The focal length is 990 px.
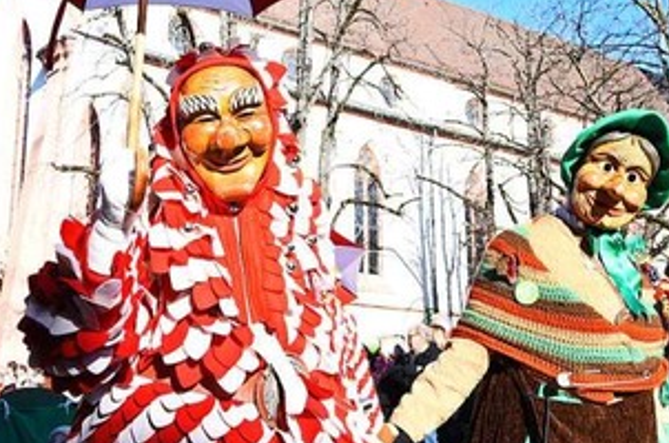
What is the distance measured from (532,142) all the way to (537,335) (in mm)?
18543

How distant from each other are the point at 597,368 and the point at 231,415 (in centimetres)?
145

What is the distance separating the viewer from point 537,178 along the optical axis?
67.8ft

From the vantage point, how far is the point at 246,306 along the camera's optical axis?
2.56 metres

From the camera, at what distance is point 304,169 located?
3.02 metres

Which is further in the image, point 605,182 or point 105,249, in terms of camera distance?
point 605,182

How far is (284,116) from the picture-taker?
3037mm

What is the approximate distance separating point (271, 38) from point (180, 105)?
98.1 feet

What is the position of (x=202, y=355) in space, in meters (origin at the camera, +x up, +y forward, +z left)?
(-0.32, 2.43, 0.32)

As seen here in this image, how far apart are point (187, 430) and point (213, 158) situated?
2.55 ft

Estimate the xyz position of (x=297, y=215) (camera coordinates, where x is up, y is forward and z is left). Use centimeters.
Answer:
(2, 288, 11)

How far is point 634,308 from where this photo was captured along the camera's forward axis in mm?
3553

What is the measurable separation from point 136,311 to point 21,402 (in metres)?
3.49

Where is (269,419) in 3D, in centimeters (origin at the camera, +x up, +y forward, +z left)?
(-48, 245, 16)

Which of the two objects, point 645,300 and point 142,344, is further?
point 645,300

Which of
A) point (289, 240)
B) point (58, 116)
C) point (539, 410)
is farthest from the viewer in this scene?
point (58, 116)

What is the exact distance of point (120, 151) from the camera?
255 centimetres

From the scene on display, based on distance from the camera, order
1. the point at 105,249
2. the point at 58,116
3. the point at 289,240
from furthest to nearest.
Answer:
the point at 58,116 → the point at 289,240 → the point at 105,249

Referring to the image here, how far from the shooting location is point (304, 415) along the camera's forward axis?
2.46 metres

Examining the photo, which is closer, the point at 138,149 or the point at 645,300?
the point at 138,149

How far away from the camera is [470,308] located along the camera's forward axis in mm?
3466

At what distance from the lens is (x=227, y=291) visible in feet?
8.30

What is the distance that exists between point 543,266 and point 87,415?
5.46 feet
